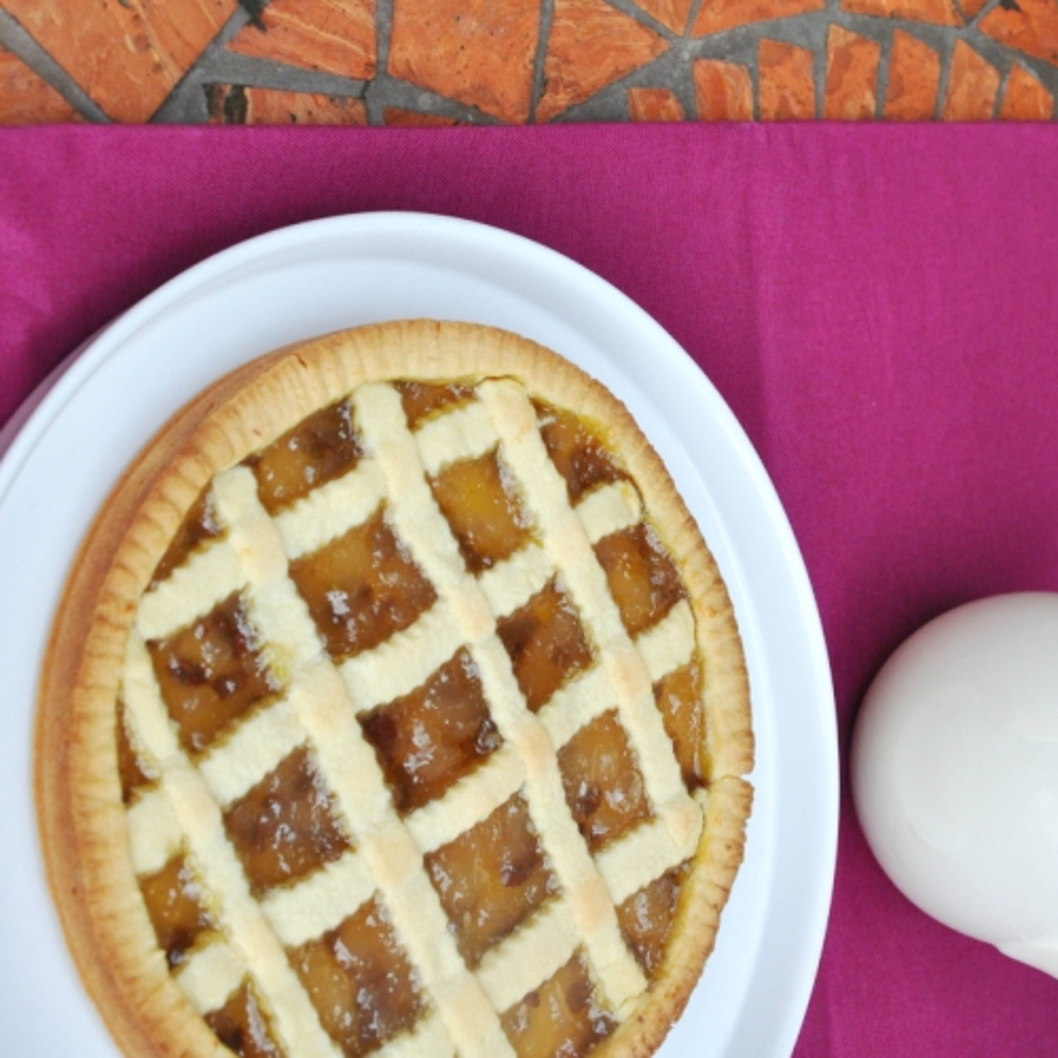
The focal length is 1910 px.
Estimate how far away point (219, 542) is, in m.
0.63
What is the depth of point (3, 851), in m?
0.62
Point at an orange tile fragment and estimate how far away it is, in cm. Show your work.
Pixel: (280, 106)
Edges: (208, 102), (365, 113)
Apparent span = √((365 − 208)² + (113 − 102)²) = 157 px
True span ≈ 6.0 cm
Distance = focal length × true span / apparent span = 1910 × 6.0 / 157 = 73.0 cm
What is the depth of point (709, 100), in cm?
80.9
